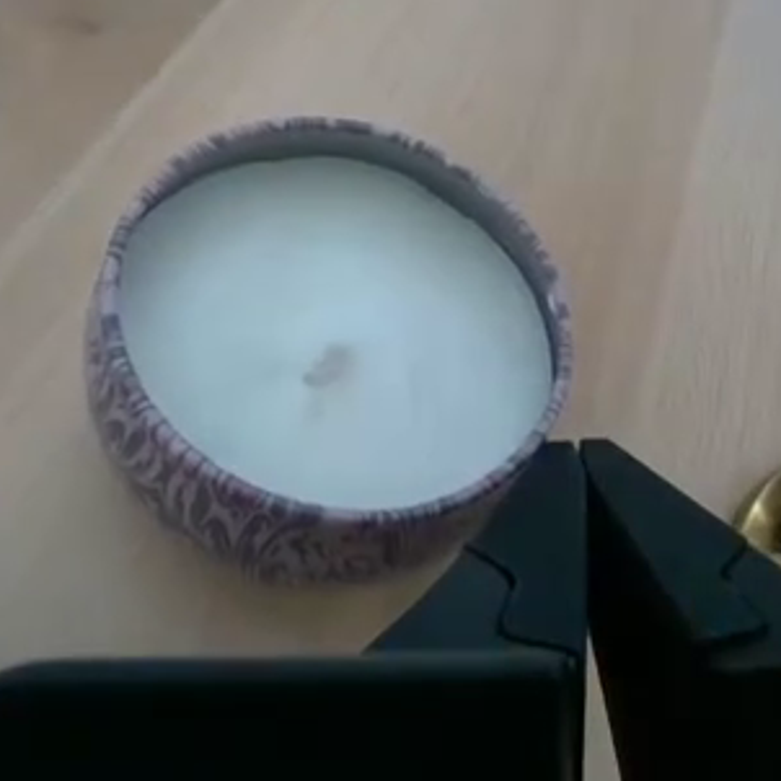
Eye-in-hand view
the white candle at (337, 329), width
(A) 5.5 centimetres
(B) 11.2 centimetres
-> A
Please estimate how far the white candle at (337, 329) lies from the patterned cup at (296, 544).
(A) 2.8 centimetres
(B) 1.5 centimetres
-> A
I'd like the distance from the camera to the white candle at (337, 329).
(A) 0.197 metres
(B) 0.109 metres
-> B
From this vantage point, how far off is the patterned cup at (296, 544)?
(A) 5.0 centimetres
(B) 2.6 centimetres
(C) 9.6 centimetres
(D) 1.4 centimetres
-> C
